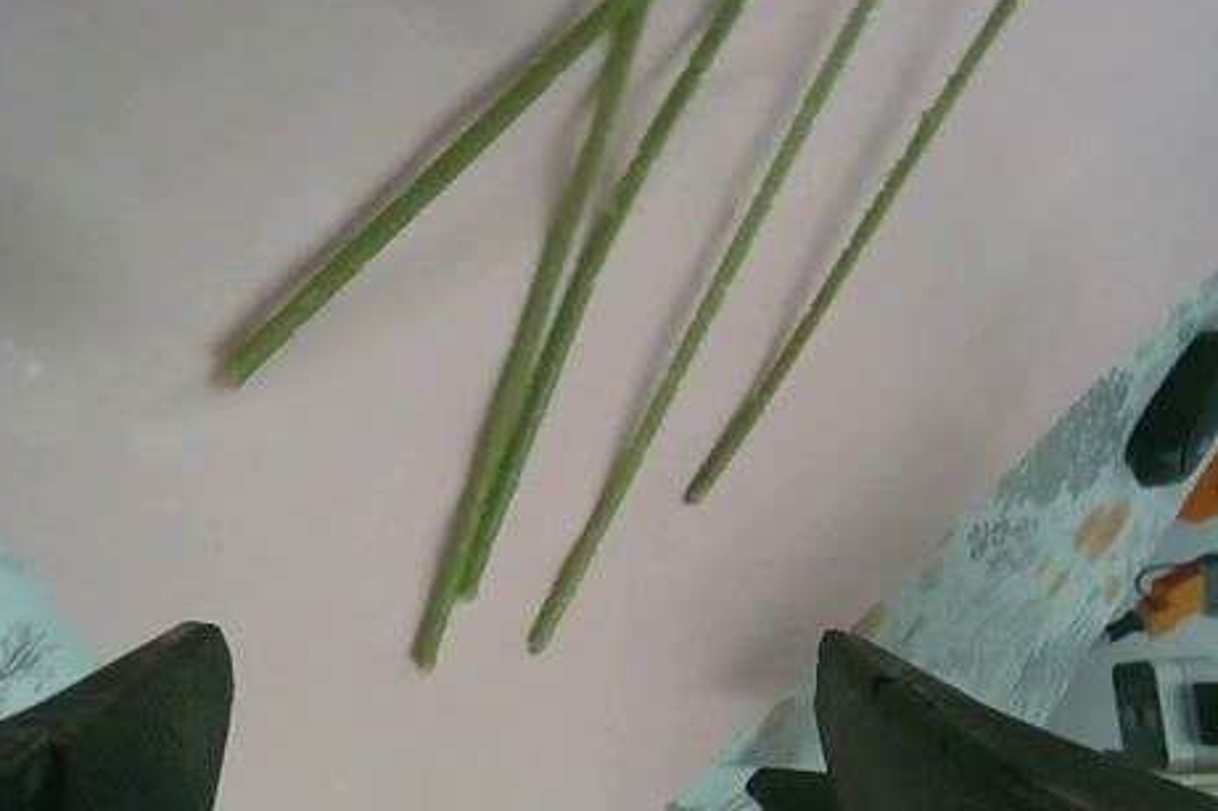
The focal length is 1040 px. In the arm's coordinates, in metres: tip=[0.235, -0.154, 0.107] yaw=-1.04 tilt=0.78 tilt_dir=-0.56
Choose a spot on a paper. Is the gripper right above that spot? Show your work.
Paper: pixel (40, 130)
Going straight down, the gripper lands at: (216, 430)
Gap right in the picture ≈ -0.021 m
Gap up in the picture ≈ 0.062 m
Picture right, in the arm's axes = (cos(yaw), sin(yaw)) = (cos(-1.04), sin(-1.04)) = (0.506, -0.862)
Picture up, in the arm's axes = (-sin(yaw), cos(yaw)) = (0.862, 0.506)
Move = gap right × picture right + gap up × picture up = -0.021 × (0.506, -0.862) + 0.062 × (0.862, 0.506) = (0.043, 0.049) m
Target = tip + move = (0.235, -0.154) + (0.043, 0.049) = (0.278, -0.105) m
Distance to move = √(0.043² + 0.049²) = 0.065 m
Lined up (within 0.02 m)? 0.065 ≥ 0.02, so no
